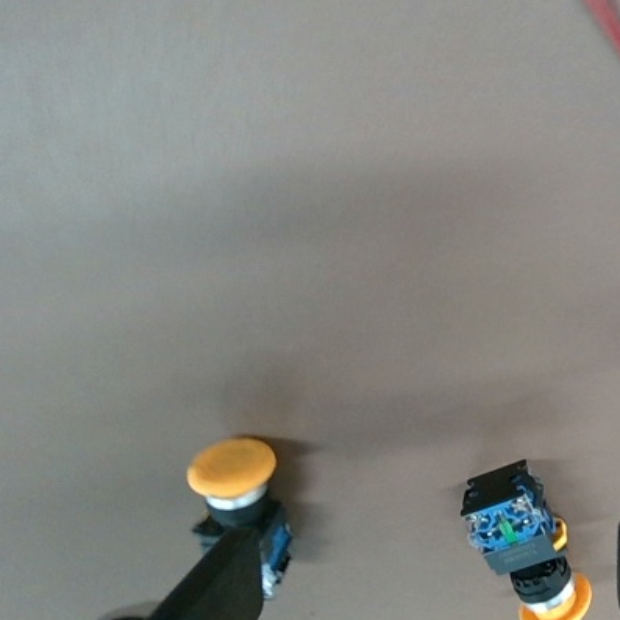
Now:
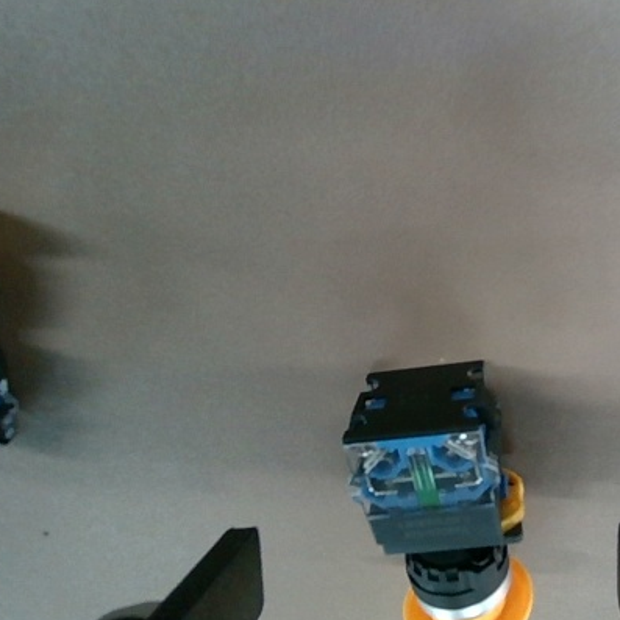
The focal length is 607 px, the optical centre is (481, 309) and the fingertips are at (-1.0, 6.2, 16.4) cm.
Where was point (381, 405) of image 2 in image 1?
[477, 493]
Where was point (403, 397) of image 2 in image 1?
[487, 487]
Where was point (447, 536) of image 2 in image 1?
[526, 557]
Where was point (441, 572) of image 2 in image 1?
[530, 580]
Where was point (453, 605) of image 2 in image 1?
[541, 599]
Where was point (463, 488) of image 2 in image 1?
[526, 527]
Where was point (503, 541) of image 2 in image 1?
[557, 554]
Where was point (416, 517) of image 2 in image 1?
[507, 549]
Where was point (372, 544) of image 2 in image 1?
[490, 571]
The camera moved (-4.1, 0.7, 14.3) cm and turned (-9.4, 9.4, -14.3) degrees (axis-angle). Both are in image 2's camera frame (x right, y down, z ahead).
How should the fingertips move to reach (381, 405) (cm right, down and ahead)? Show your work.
Match in image 1: (477, 493)
Lens distortion: small
With the camera's turn undone = (477, 493) rotated by (9.4, -9.4, 14.3) degrees = (346, 373)
Shift in x = 346 - 381 = -35 px
Pixels from centre = 346 - 481 = -135 px
Depth = (focal length × move right - pixels from centre × move ahead) / shift = (607 × (-4.1) - (-135) × 14.3) / (-35) = (-2488.7 - (-1930.5)) / (-35) = -558.2 / (-35) = 15.9 cm
Right of the camera = (x - centre x) × depth / focal length = (381 - 481) × 15.9 / 607 = -2.6 cm
Down from the camera = (y - centre y) × depth / focal length = (405 - 309) × 15.9 / 607 = 2.5 cm
Offset = (right, down, depth) - fingertips = (-2.6, 2.5, 15.9) - (-1.0, 6.2, 16.4) = (-1.6, -3.7, -0.5) cm
Would the fingertips close on that exact spot? no
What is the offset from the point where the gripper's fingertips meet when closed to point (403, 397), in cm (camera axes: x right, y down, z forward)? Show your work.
Match in image 1: (487, 487)
Lens distortion: small
With the camera's turn undone = (487, 487) rotated by (9.4, -9.4, 14.3) degrees = (357, 370)
Shift in x = 357 - 403 = -46 px
Pixels from centre = 357 - 481 = -124 px
Depth = (focal length × move right - pixels from centre × move ahead) / shift = (607 × (-4.1) - (-124) × 14.3) / (-46) = (-2488.7 - (-1773.2)) / (-46) = -715.5 / (-46) = 15.6 cm
Right of the camera = (x - centre x) × depth / focal length = (403 - 481) × 15.6 / 607 = -2.0 cm
Down from the camera = (y - centre y) × depth / focal length = (397 - 309) × 15.6 / 607 = 2.3 cm
Offset = (right, down, depth) - fingertips = (-2.0, 2.3, 15.6) - (-1.0, 6.2, 16.4) = (-1.0, -3.9, -0.8) cm
Would the fingertips close on that exact spot? no
